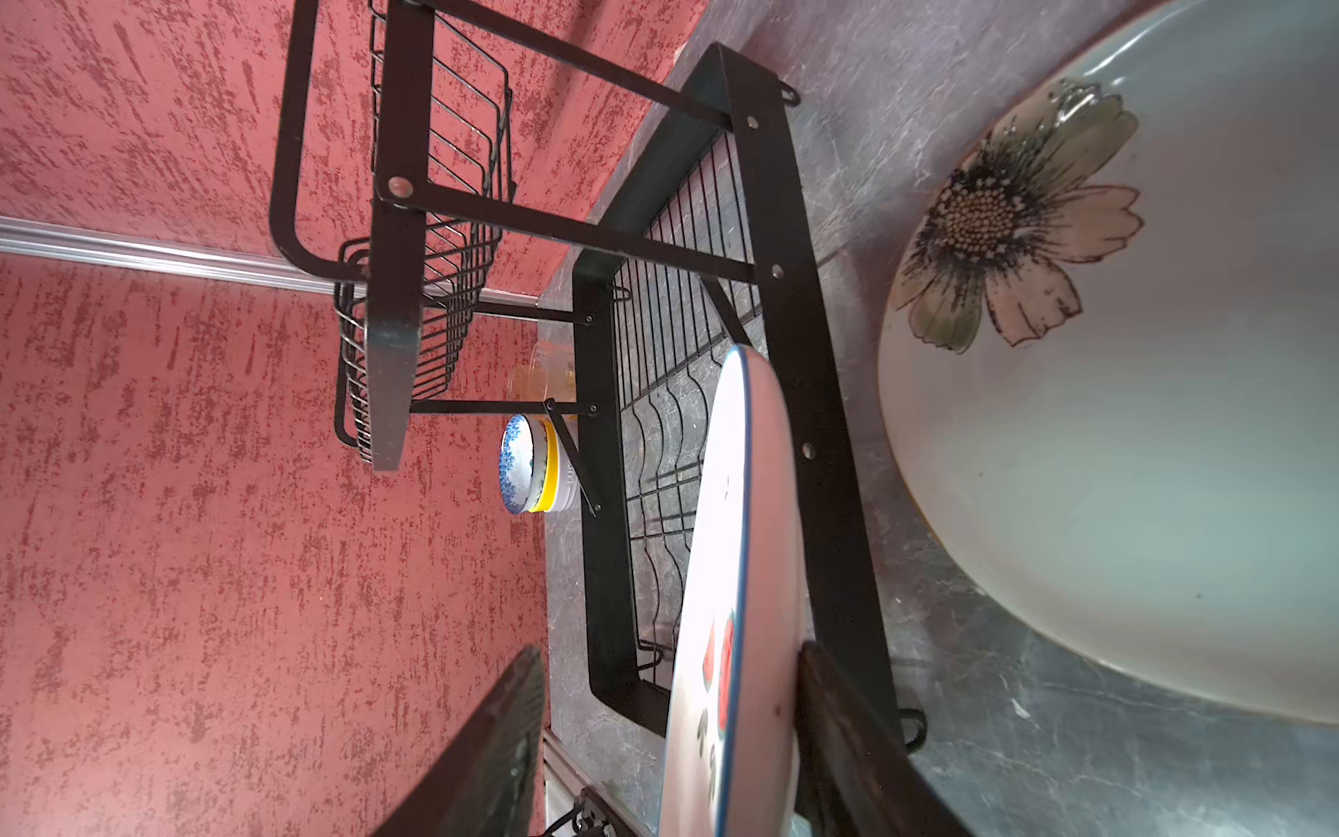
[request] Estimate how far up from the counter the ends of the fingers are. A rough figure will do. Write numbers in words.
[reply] Nineteen centimetres.
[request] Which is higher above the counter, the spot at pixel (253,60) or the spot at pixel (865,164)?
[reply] The spot at pixel (253,60).
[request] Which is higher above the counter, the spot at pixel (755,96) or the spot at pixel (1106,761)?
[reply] The spot at pixel (755,96).
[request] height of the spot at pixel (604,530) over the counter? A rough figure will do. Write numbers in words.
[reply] Six centimetres.
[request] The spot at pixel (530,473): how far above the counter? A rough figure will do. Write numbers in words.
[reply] Ten centimetres.
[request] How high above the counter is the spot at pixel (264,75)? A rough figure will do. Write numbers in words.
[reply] Thirty-six centimetres.
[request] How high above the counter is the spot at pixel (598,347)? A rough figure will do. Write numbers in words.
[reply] Five centimetres.
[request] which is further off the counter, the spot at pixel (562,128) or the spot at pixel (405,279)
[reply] The spot at pixel (405,279).
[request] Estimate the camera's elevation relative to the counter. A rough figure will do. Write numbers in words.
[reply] Twenty-four centimetres.
